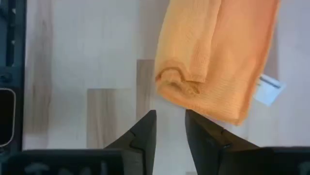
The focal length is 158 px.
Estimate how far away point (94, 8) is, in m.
0.139
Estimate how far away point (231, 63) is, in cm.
13.6
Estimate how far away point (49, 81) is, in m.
0.135
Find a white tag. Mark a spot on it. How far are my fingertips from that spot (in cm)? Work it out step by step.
Where the fingertips would meet: pixel (170, 115), depth: about 10.9 cm
White tag: pixel (269, 90), depth: about 14.3 cm
Ahead = object depth - fingertip depth = 14.3 - 10.9 = 3.4 cm
Right of the fingertips: about 9.4 cm
Down from the fingertips: about -1.7 cm
Distance = sqrt(ahead^2 + right^2 + down^2) = sqrt(3.4^2 + 9.4^2 + (-1.7)^2) = 10.1 cm
